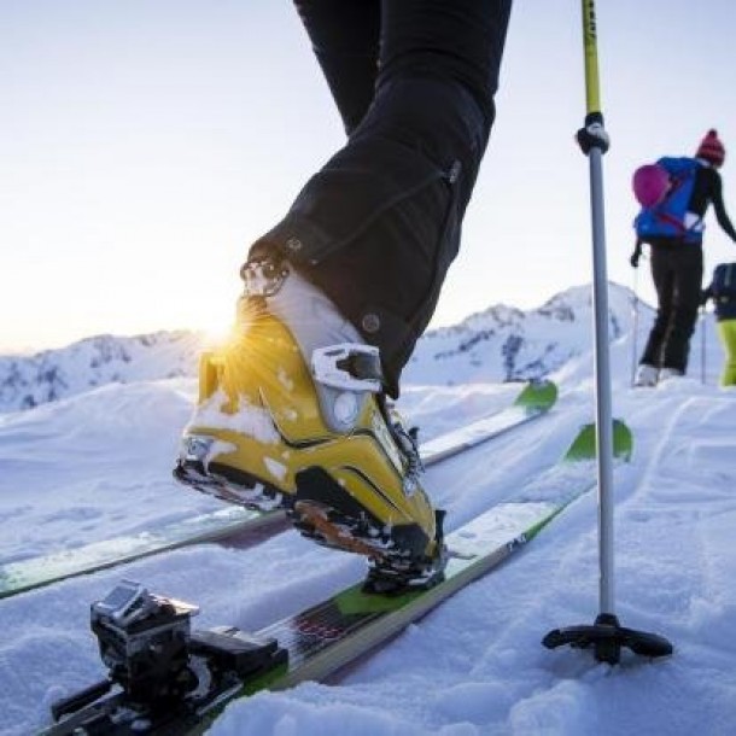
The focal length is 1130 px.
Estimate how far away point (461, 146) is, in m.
0.995
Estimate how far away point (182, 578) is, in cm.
131.3
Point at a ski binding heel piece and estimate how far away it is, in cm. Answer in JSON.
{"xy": [162, 667], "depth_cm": 90.1}
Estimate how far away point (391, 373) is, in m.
0.986
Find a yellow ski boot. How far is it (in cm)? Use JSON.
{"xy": [311, 432], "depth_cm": 92.9}
